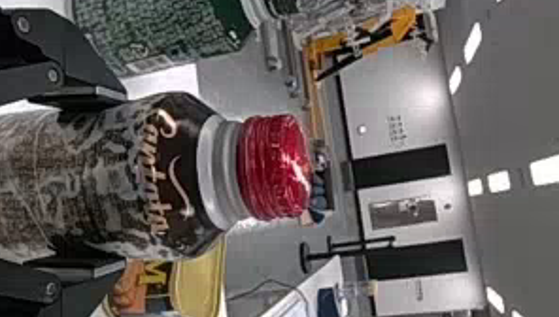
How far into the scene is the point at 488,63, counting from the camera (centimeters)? 649.9 centimeters
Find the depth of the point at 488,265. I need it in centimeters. 865.4 centimeters
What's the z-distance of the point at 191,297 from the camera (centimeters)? 23.2 centimeters
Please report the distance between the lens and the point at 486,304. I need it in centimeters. 920.1 centimeters
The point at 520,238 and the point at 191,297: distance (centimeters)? 694.1 centimeters
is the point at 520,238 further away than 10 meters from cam no
